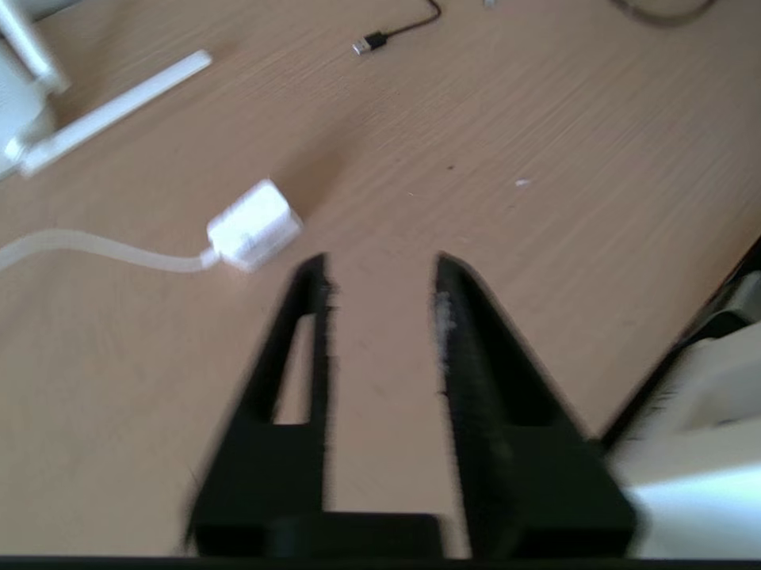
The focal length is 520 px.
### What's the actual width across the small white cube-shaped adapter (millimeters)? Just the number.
62

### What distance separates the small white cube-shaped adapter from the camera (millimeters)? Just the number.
369

